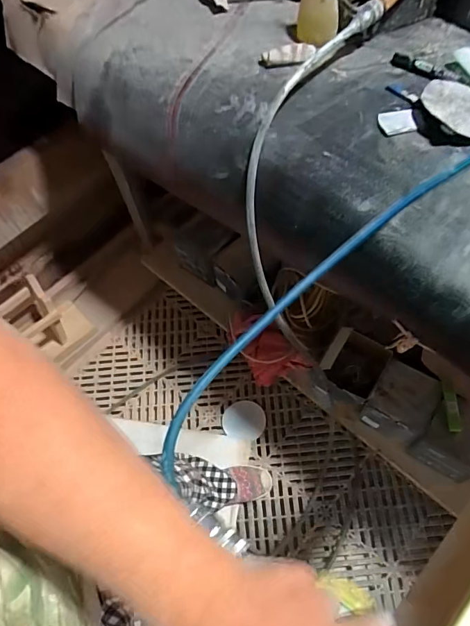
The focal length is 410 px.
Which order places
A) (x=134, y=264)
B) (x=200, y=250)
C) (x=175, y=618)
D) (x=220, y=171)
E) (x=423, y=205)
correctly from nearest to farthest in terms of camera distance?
(x=175, y=618) < (x=423, y=205) < (x=220, y=171) < (x=200, y=250) < (x=134, y=264)

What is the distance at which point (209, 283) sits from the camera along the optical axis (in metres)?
1.19

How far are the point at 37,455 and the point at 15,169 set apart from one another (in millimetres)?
1196

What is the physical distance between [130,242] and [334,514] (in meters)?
1.00

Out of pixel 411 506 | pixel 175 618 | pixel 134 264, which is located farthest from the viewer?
pixel 134 264

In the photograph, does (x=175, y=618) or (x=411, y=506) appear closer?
(x=175, y=618)

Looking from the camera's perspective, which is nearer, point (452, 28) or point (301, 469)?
point (452, 28)

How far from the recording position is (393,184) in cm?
55.6

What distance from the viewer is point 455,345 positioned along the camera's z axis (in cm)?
49.0

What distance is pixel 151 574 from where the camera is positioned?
195 mm

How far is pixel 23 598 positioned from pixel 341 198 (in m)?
0.53

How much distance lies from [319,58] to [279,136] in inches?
5.87

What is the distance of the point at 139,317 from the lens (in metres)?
1.32

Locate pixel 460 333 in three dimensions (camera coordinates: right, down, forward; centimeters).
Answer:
(27.2, 2.6, 47.7)

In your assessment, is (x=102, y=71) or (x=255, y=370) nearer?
(x=102, y=71)

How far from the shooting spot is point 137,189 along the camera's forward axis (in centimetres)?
152.9

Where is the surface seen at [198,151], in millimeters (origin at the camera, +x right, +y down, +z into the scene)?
(-51, -234, 667)

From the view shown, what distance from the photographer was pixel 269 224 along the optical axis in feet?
2.01

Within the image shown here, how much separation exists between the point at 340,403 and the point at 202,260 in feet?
1.70

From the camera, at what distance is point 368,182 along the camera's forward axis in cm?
56.0

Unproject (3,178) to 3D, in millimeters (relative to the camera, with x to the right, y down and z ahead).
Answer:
(-599, -337, 1202)

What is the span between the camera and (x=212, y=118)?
0.67m

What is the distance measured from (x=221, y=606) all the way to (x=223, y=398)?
0.95m
